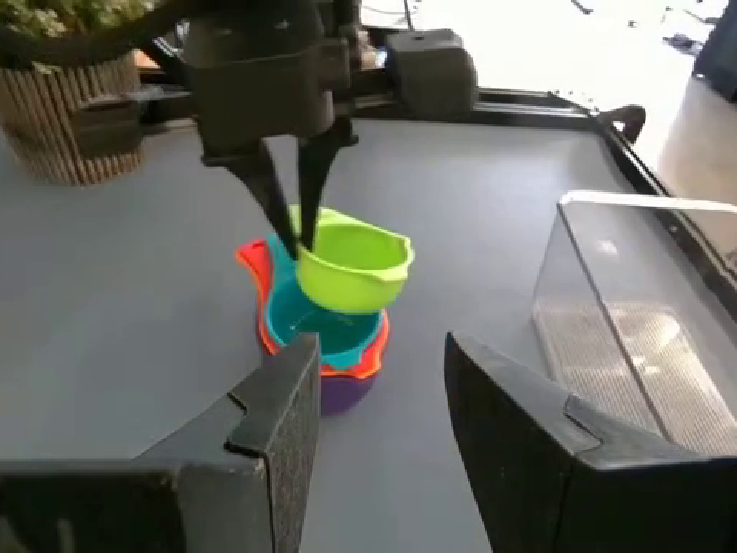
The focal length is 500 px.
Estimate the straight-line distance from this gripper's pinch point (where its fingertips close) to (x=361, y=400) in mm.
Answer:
231

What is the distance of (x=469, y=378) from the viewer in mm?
93

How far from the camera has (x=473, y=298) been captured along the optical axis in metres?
0.414

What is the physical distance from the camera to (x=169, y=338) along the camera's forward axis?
355 mm

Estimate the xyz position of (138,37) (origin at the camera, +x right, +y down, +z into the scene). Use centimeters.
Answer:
(-9.0, -9.4, 19.2)

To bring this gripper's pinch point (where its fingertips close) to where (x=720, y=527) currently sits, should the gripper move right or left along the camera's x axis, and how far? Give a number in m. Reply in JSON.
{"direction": "right", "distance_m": 0.023}

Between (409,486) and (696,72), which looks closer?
(409,486)

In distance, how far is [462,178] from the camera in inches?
21.18

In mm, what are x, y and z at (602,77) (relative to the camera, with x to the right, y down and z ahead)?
(1289, -1097, 2810)

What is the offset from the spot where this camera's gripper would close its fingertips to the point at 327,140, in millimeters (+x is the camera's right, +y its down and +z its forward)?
(-25, -83, 127)

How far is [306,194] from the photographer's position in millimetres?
256

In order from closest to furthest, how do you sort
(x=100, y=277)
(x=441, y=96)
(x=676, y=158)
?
(x=441, y=96), (x=100, y=277), (x=676, y=158)

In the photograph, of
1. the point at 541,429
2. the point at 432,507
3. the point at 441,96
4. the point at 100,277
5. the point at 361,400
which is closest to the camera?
the point at 541,429

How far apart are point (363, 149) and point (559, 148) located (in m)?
0.237

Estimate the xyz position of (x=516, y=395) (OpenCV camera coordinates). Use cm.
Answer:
(2.3, 1.8, 7.8)

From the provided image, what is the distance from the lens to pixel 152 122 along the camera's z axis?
22.9cm

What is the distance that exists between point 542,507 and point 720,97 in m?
3.423

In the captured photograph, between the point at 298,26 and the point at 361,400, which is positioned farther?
the point at 361,400

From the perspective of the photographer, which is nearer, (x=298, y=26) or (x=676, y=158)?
(x=298, y=26)

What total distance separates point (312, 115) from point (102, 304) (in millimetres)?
274

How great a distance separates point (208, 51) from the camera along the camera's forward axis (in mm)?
172

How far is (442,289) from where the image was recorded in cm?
41.7

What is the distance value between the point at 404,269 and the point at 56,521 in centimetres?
24.1

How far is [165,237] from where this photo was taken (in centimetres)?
43.0

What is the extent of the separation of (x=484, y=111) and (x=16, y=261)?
0.521 meters

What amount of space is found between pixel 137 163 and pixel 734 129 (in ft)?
9.548

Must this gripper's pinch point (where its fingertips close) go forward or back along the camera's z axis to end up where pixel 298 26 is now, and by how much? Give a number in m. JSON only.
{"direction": "forward", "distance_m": 0.064}
